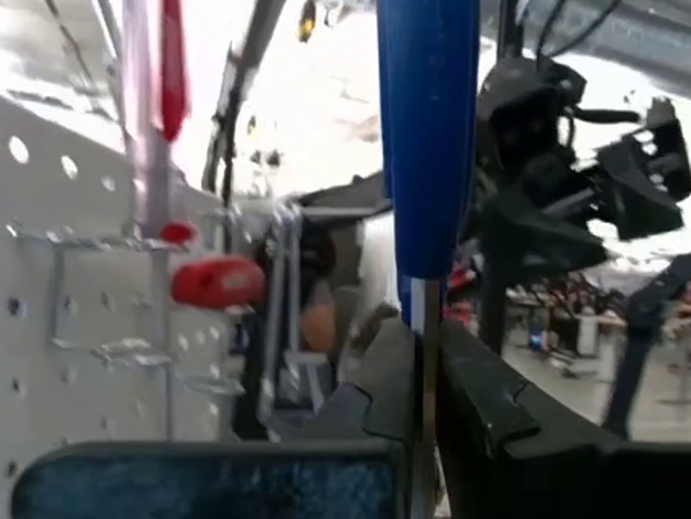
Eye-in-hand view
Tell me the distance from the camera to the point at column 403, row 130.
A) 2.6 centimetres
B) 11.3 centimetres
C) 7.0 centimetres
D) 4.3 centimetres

C) 7.0 centimetres

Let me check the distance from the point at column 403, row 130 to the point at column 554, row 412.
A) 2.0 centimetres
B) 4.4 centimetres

B) 4.4 centimetres

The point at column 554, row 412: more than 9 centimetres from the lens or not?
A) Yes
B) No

B) No

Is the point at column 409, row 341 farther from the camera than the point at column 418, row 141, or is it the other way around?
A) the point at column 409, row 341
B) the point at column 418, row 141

A) the point at column 409, row 341

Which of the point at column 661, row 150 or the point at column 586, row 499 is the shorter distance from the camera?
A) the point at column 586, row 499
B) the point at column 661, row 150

A) the point at column 586, row 499

